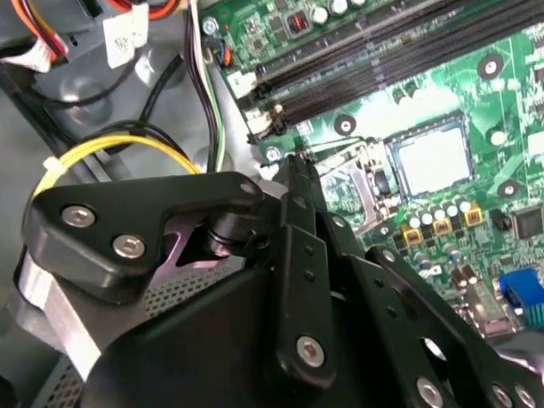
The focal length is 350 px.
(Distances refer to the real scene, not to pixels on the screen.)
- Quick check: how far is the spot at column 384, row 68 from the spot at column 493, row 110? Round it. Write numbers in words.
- Seven centimetres
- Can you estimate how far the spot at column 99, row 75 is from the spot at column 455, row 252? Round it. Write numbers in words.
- Twenty-four centimetres
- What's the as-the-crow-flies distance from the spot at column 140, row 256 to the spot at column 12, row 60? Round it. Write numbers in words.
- Ten centimetres
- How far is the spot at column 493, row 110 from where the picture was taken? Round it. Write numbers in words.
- Eighteen centimetres
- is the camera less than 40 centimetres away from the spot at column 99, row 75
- Yes
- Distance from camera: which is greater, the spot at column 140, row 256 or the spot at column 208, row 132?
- The spot at column 208, row 132
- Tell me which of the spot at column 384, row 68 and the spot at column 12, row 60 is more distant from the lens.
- The spot at column 384, row 68
